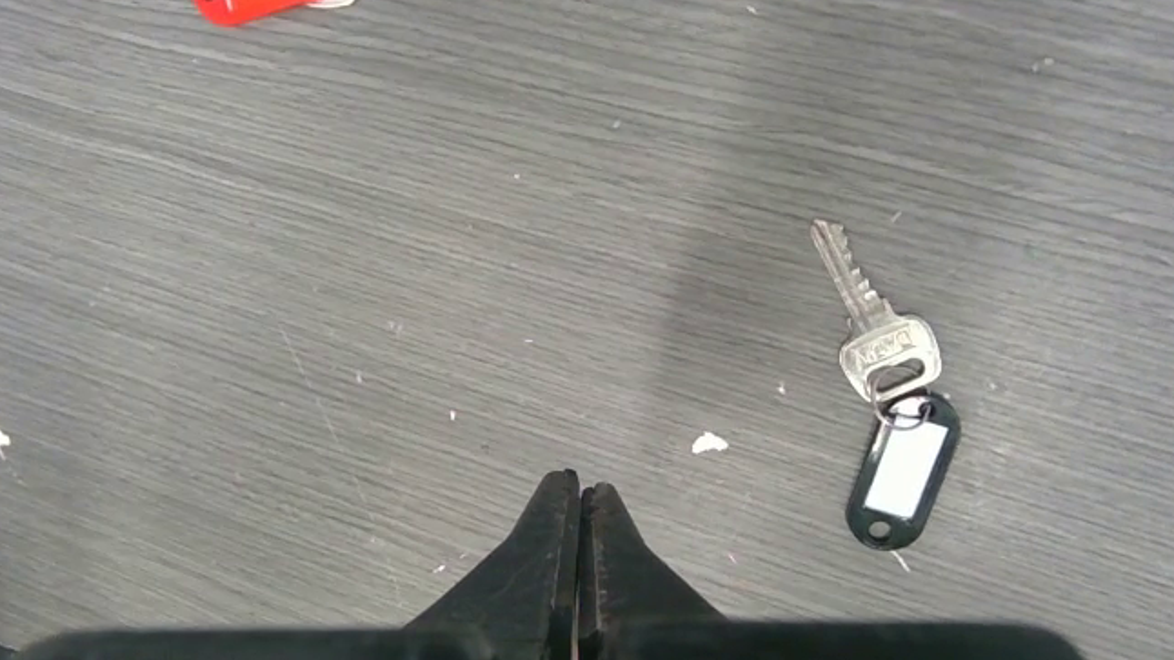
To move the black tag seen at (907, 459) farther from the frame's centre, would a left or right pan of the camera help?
Left

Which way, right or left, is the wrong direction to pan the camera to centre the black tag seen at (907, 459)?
Left

